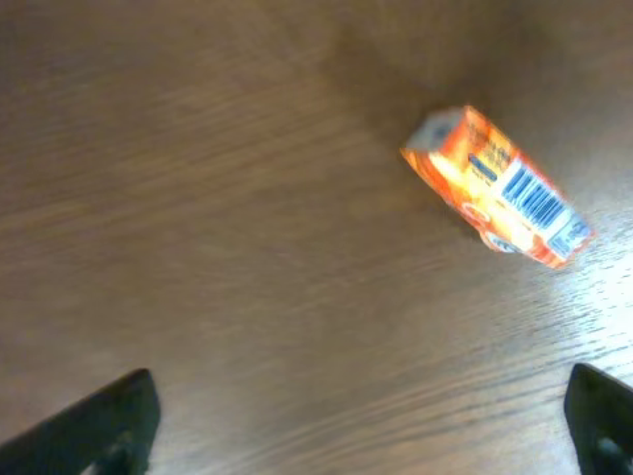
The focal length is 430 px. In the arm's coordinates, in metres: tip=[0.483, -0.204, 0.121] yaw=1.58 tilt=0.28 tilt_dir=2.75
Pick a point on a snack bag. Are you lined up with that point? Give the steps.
Snack bag: at (471, 164)
Spot straight below the gripper: (336, 257)
Error right in the picture ≈ 0.046 m
Error up in the picture ≈ 0.049 m
Picture right, in the arm's axes = (cos(yaw), sin(yaw)) = (cos(1.58), sin(1.58)) = (-0.009, 1.000)
Picture up, in the arm's axes = (-sin(yaw), cos(yaw)) = (-1.000, -0.009)
Move = error right · picture right + error up · picture up = 0.046 · (-0.009, 1.000) + 0.049 · (-1.000, -0.009) = (-0.049, 0.046) m
New position = tip + move = (0.483, -0.204) + (-0.049, 0.046) = (0.434, -0.158) m
Distance to move = √((-0.049)² + 0.046²) = 0.067 m
Lined up (within 0.02 m)? 0.067 ≥ 0.02, so no
